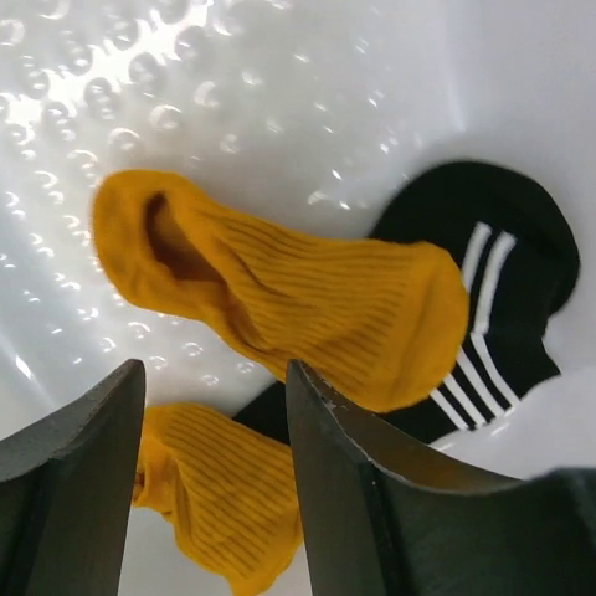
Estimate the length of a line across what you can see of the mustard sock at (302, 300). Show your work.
Actual size: about 13.7 cm
Opposite edges: (96, 244), (460, 343)
Apparent size = sqrt((460 - 96)^2 + (343 - 244)^2) = 377 px
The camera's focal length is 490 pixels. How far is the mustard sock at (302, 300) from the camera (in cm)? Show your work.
Distance = focal length * actual size / apparent size = 490 * 13.7 / 377 = 17.8 cm
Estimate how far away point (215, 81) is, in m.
0.166
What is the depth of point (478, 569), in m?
0.046
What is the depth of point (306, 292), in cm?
17.4
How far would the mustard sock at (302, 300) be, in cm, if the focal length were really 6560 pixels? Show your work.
Distance = focal length * actual size / apparent size = 6560 * 13.7 / 377 = 238.4 cm
